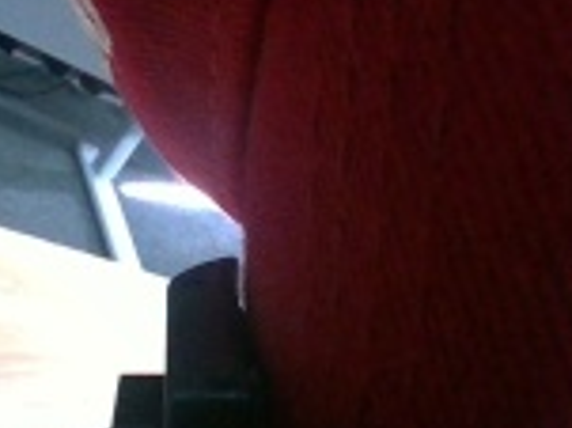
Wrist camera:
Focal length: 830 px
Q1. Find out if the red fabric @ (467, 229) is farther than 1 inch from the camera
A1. Yes.

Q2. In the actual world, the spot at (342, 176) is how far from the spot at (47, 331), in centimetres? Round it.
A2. Roughly 40 centimetres in a straight line.

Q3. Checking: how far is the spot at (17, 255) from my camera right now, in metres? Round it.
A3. It's about 0.47 metres away.

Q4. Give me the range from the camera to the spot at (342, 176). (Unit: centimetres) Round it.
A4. 7 centimetres or so.

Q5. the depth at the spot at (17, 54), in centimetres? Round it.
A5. The spot at (17, 54) sits about 206 centimetres away.

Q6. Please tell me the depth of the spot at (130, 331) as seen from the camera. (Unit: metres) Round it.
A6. 0.49 metres from the camera.

